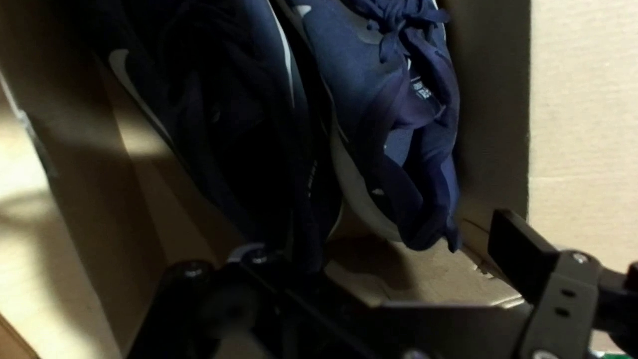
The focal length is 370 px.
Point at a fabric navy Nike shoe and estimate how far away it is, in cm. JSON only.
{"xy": [196, 54], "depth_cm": 16.0}
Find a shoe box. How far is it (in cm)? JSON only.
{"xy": [107, 216], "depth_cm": 18.1}
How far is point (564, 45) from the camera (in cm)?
17.4
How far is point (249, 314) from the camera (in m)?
0.116
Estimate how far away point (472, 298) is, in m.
0.230
